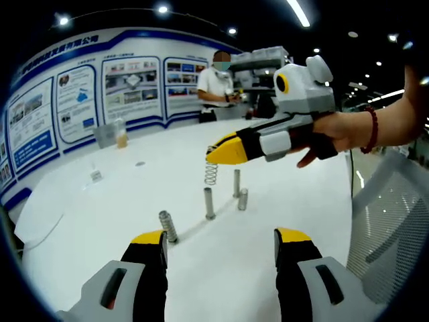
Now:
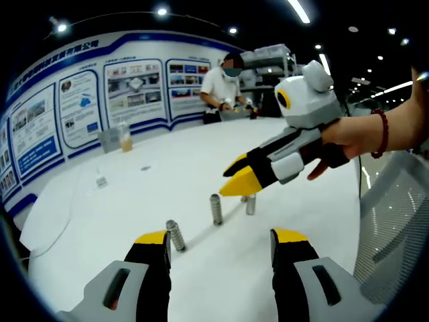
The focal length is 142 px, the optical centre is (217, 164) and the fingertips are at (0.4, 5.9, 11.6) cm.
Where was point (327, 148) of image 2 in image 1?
[316, 137]
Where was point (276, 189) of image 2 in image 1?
[268, 185]
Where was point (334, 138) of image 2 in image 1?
[325, 129]
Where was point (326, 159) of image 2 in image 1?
[315, 149]
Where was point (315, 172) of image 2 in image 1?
[304, 161]
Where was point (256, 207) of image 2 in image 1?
[248, 203]
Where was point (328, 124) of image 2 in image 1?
[321, 114]
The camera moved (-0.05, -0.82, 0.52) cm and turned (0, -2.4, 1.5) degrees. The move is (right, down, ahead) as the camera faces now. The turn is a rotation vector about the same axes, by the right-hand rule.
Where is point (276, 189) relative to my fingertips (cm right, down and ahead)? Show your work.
Match in image 1: (268, 185)
Lens distortion: small
Corrected for the turn = (268, 185) rotated by (0, 2.4, -1.5) degrees = (275, 184)
Disparity in y = 184 - 189 = -5 px, too small to triangulate
Estimated depth: about 29.5 cm
Right of the camera: about 13.1 cm
Down from the camera: about 5.6 cm
From the fingertips = (right, down, depth) - fingertips = (13.1, 5.6, 29.5) - (0.4, 5.9, 11.6) = (12.7, -0.3, 17.9) cm
Between the fingers? no
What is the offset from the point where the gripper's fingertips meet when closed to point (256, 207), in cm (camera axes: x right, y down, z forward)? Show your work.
Match in image 1: (248, 203)
Lens distortion: small
Corrected for the turn = (248, 203) rotated by (0, 2.4, -1.5) degrees = (255, 202)
Disparity in y = 202 - 207 = -5 px, too small to triangulate
Estimated depth: about 25.0 cm
Right of the camera: about 7.3 cm
Down from the camera: about 8.1 cm
From the fingertips = (right, down, depth) - fingertips = (7.3, 8.1, 25.0) - (0.4, 5.9, 11.6) = (6.9, 2.2, 13.4) cm
Between the fingers? no
